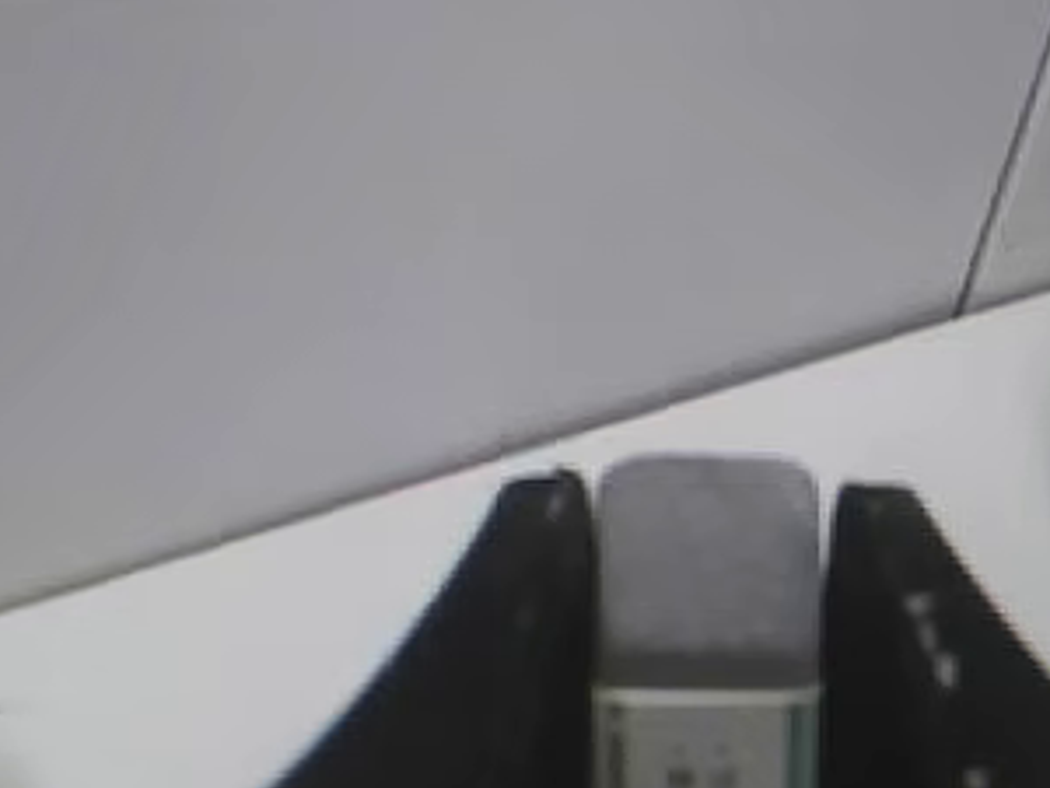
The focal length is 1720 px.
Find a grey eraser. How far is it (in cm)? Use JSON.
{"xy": [712, 541], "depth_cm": 10.6}
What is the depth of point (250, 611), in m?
0.384
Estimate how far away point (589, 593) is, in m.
0.106
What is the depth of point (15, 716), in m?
0.360
